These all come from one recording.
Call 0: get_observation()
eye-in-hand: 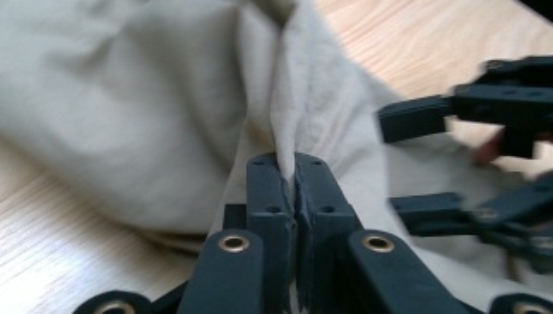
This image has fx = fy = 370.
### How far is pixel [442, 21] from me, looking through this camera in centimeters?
35.4

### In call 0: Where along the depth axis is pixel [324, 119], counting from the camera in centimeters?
14.3

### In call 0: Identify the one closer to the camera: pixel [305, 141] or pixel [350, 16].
pixel [305, 141]

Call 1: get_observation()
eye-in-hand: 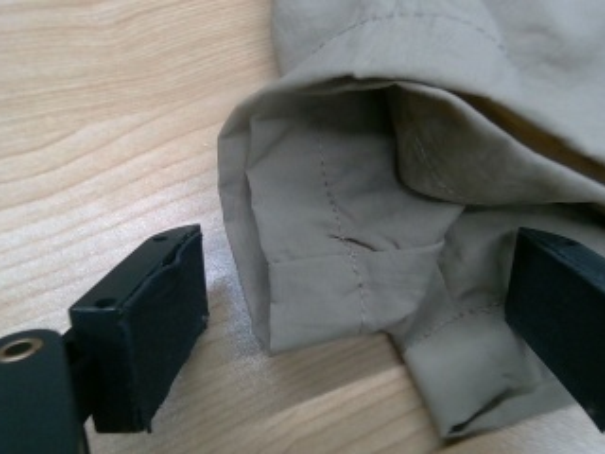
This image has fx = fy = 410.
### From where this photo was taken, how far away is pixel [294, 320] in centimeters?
8.3

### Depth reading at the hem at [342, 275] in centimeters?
8.6

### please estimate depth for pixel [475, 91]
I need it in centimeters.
8.0

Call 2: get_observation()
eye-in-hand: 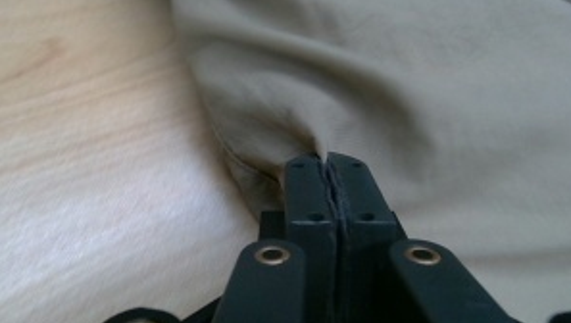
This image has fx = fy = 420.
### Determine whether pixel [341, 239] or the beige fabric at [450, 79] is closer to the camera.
pixel [341, 239]

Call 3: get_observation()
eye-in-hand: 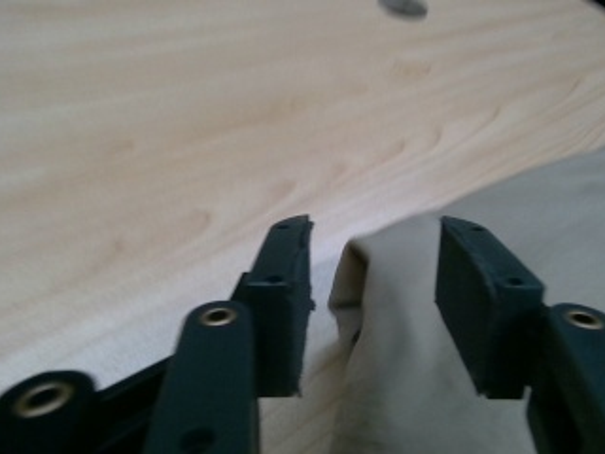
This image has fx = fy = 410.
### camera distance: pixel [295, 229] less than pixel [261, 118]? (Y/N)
Y.

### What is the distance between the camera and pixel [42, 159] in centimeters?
22.4

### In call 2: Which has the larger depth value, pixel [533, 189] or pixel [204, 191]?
pixel [533, 189]

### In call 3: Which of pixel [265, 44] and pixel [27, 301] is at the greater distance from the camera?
pixel [265, 44]

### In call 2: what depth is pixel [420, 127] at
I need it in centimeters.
15.7

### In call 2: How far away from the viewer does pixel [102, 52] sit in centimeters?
14.3

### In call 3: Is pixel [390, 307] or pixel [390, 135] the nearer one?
pixel [390, 307]

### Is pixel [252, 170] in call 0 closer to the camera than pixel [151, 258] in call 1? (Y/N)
N.

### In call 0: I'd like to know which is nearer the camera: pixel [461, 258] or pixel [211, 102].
pixel [211, 102]

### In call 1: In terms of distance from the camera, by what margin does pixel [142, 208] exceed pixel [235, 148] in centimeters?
2.7

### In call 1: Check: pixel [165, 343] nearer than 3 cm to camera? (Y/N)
N.

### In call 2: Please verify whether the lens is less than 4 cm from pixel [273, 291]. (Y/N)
N.

